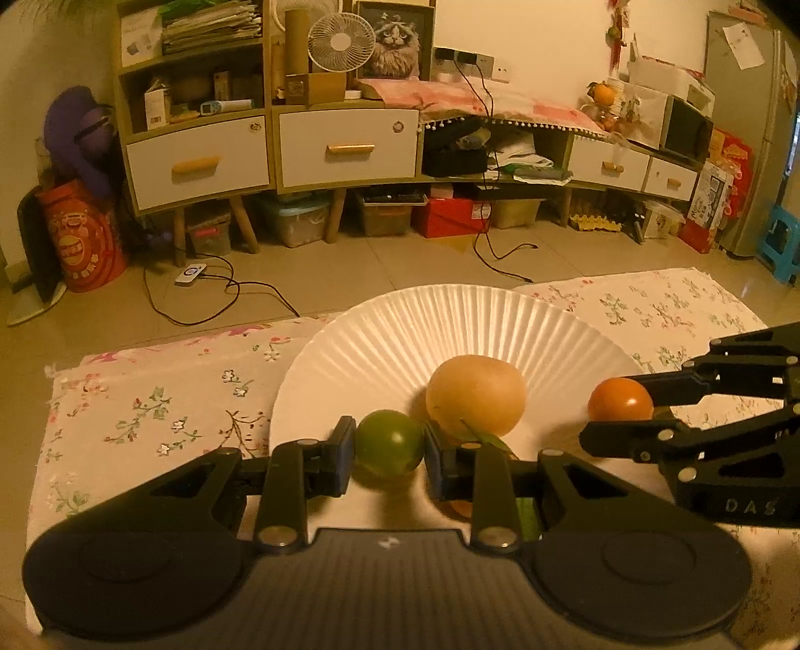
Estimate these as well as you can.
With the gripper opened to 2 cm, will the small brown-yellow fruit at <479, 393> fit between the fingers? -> No
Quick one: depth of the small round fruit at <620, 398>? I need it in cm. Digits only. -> 15.0
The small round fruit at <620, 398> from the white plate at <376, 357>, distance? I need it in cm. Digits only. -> 13.2
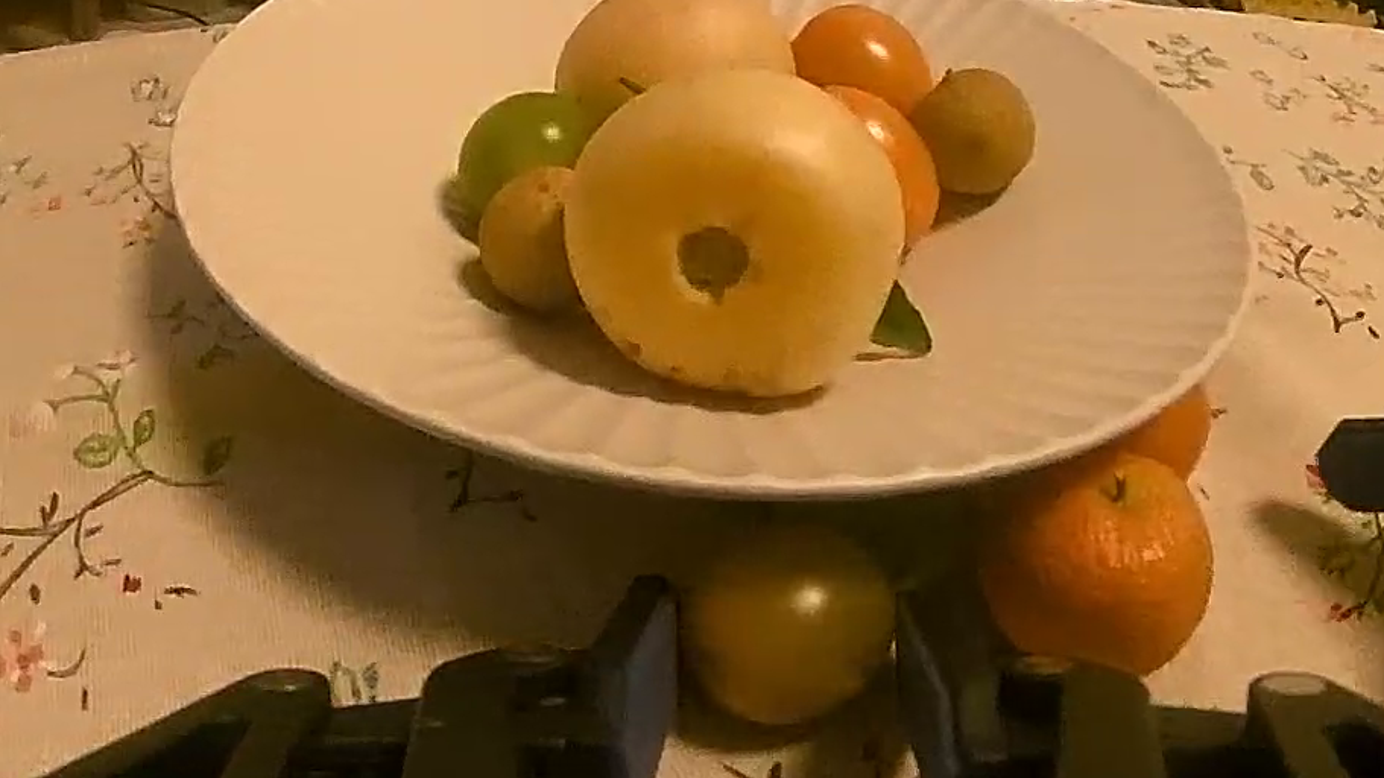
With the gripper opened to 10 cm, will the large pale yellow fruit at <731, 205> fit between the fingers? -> Yes
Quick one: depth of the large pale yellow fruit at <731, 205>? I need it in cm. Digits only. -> 15.9
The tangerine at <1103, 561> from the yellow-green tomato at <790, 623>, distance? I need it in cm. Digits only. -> 4.8
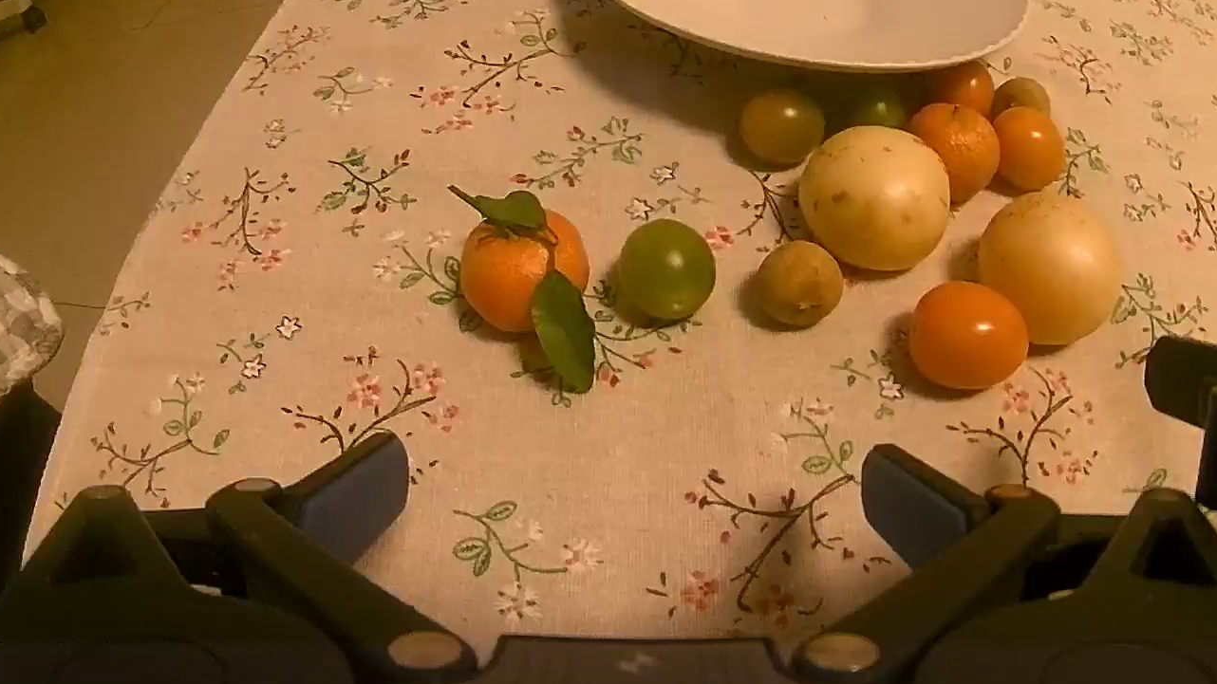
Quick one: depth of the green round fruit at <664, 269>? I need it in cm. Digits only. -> 20.6
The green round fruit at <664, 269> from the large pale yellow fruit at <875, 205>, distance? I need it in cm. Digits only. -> 6.8
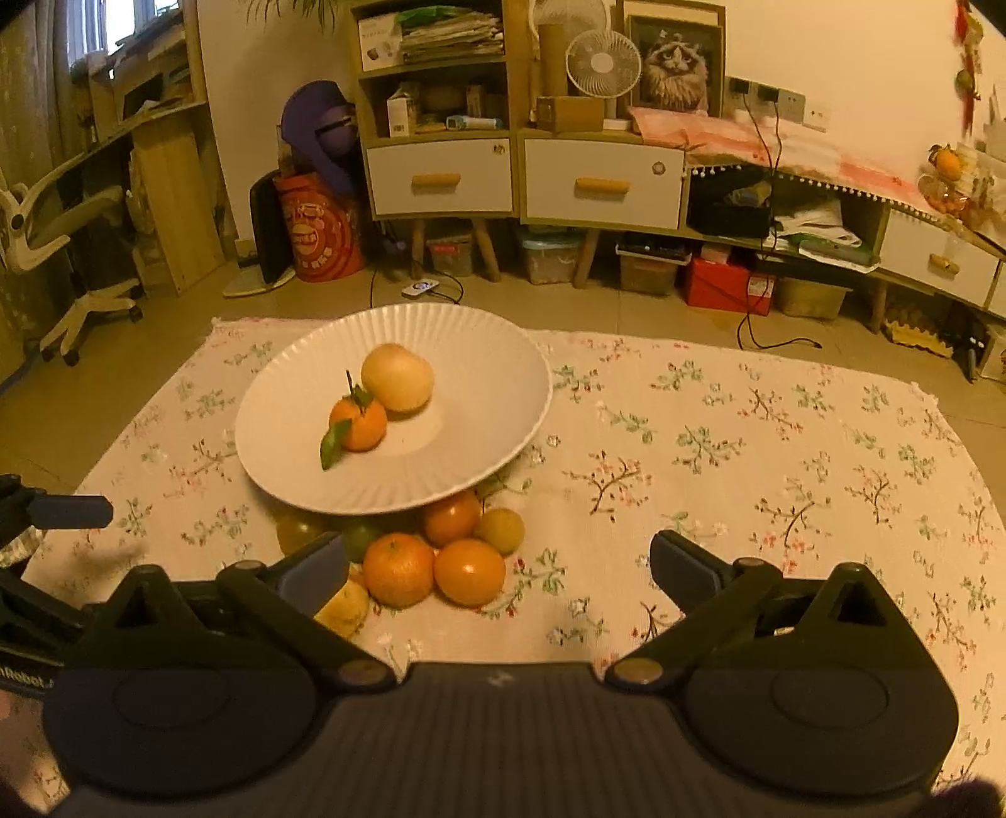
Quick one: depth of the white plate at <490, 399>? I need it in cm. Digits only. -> 31.7
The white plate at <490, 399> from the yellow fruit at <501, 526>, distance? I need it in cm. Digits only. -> 10.5
